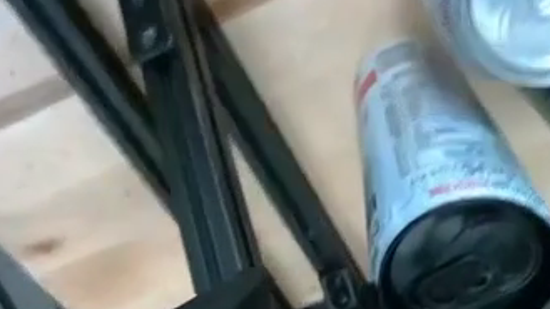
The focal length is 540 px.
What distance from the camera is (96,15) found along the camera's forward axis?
28.7 cm

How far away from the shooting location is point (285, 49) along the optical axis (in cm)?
29.3

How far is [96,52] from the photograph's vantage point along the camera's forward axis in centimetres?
28.2

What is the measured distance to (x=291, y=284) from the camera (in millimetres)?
364

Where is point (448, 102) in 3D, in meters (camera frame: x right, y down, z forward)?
(0.065, -0.020, 0.198)

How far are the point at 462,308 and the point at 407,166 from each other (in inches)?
1.93

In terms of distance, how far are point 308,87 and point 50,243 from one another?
7.69 inches

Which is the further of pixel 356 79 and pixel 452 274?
pixel 356 79

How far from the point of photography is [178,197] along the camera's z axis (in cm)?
21.6

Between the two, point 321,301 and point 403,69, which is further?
point 321,301

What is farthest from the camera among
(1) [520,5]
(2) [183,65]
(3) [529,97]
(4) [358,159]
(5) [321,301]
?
(5) [321,301]

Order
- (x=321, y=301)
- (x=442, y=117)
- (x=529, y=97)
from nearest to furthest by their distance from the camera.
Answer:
1. (x=442, y=117)
2. (x=529, y=97)
3. (x=321, y=301)

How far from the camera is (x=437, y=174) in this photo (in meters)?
0.16

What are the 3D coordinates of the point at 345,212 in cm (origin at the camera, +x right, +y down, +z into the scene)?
(4.5, 3.7, 33.8)

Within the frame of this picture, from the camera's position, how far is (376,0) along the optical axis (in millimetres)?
275

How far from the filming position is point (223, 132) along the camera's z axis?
230mm

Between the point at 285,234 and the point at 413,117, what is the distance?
6.73 inches

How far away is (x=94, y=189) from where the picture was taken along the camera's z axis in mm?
344

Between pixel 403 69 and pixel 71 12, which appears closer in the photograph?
pixel 403 69

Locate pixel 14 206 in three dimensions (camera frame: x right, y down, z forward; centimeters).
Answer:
(-15.4, 3.2, 35.6)

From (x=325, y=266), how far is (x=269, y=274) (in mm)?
46

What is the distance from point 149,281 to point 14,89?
0.467 feet

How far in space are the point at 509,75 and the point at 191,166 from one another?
122 mm
